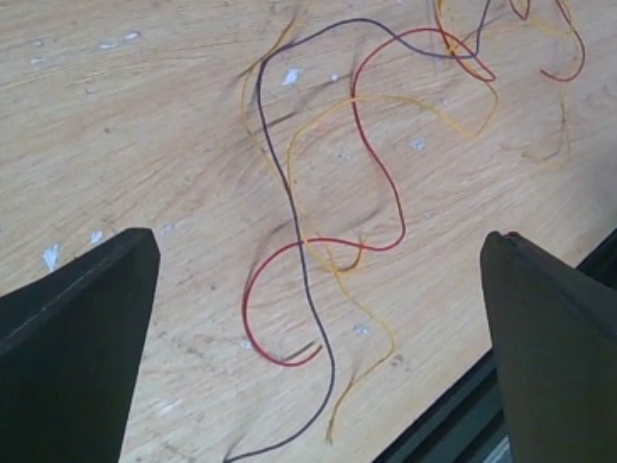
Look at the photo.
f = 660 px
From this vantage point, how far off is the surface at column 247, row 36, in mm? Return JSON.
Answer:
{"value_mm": 398}
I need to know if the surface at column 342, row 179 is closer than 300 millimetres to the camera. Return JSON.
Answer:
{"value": false}
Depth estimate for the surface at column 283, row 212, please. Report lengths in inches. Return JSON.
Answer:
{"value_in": 16.1}
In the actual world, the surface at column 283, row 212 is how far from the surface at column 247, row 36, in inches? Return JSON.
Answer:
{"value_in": 4.3}
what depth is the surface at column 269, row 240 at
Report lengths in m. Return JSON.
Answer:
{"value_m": 0.402}
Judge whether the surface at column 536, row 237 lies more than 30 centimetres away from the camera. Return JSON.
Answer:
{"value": true}
